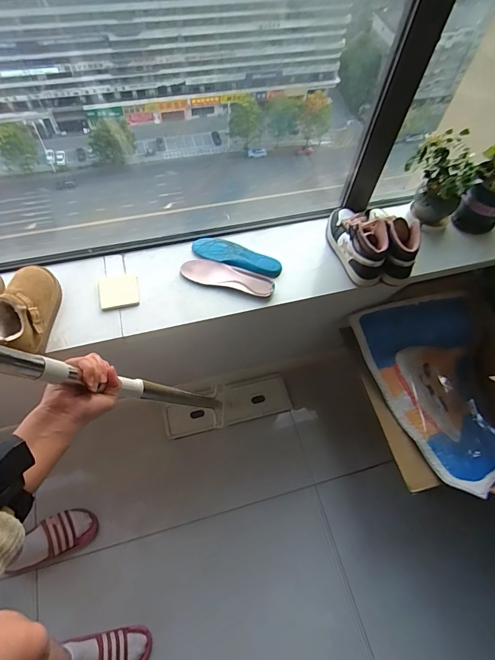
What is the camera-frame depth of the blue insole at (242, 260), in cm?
97.7
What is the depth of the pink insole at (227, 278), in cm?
94.0
